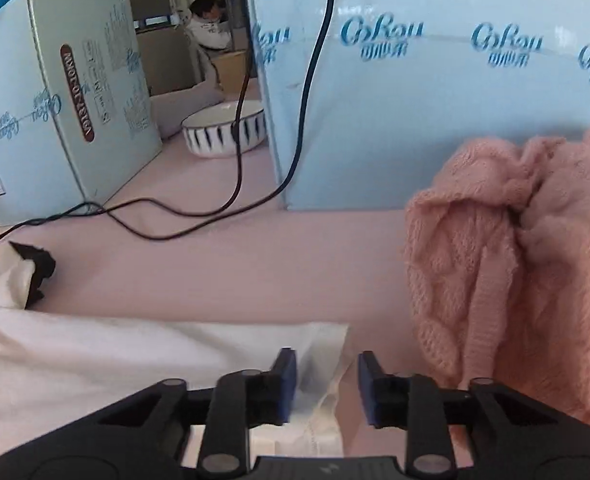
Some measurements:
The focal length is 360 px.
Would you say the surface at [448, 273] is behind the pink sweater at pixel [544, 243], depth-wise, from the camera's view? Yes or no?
Yes
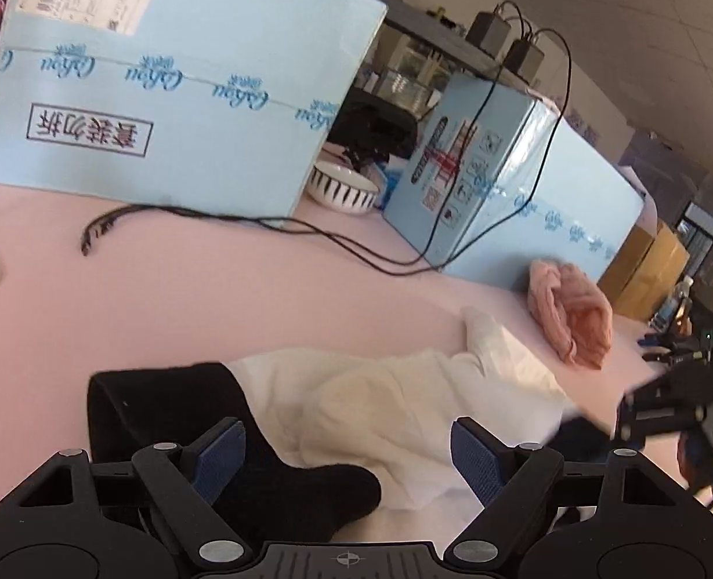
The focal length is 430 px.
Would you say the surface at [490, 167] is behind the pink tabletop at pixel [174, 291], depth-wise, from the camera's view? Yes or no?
Yes
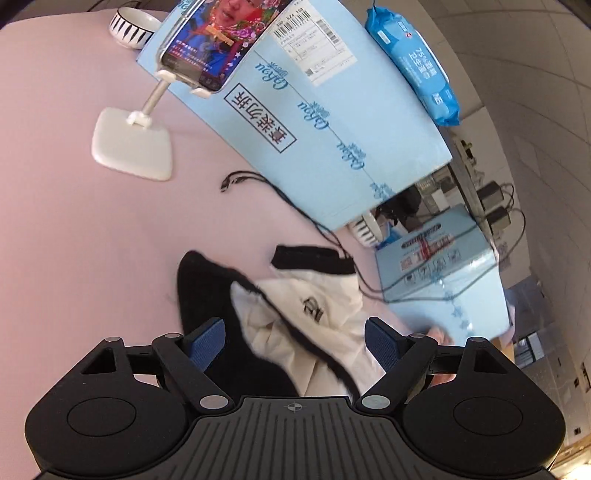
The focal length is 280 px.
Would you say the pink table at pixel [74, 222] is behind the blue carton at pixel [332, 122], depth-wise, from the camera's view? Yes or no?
No
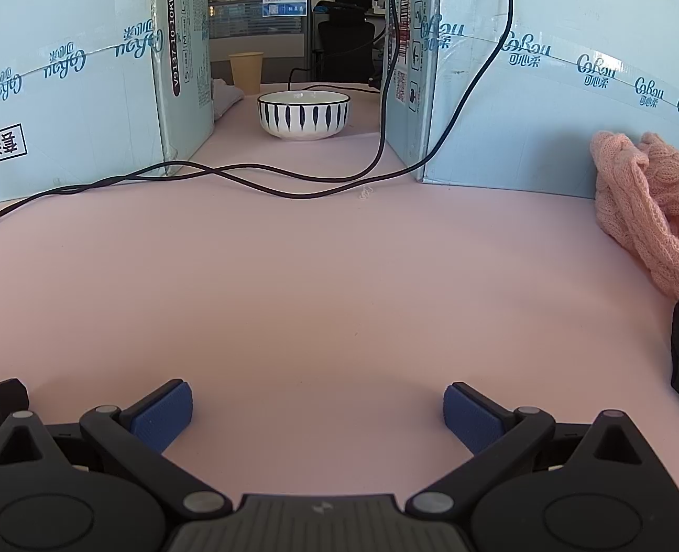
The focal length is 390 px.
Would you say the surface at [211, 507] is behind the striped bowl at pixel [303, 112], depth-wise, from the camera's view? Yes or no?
No
